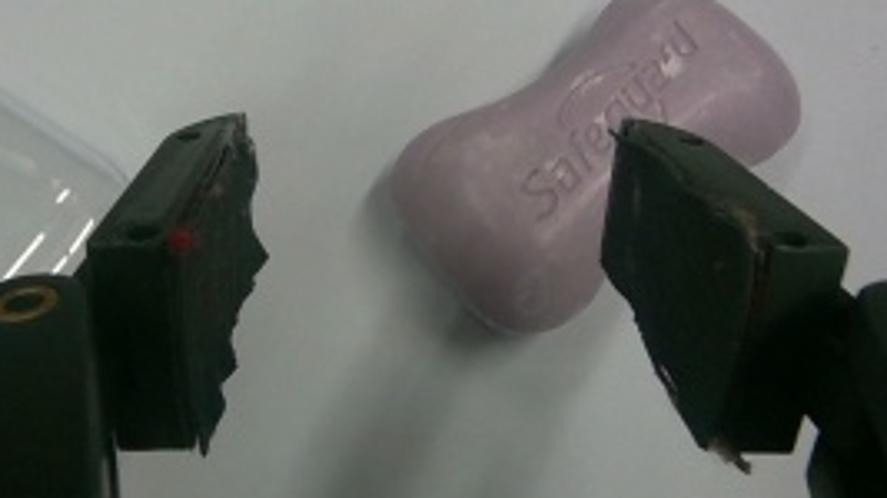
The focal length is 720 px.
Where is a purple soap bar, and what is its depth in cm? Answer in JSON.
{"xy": [499, 177], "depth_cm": 14.5}
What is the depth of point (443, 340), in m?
0.165
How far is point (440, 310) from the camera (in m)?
0.168
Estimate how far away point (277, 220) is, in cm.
17.9
